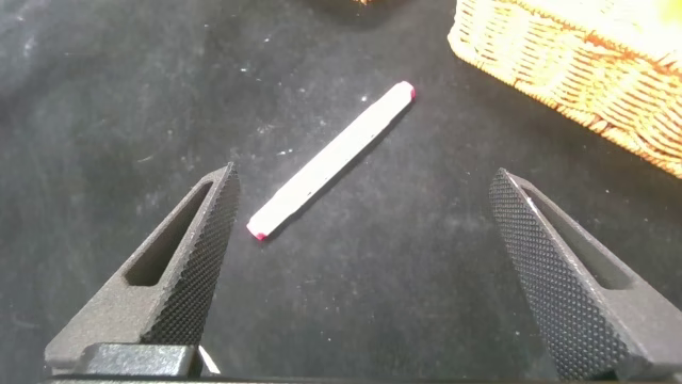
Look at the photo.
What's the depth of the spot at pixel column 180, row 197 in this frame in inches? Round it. 10
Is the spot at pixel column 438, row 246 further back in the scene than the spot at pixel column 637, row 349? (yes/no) yes
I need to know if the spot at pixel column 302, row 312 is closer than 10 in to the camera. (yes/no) yes
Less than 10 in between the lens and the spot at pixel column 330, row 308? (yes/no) yes
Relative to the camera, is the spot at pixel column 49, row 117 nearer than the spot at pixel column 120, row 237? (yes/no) no
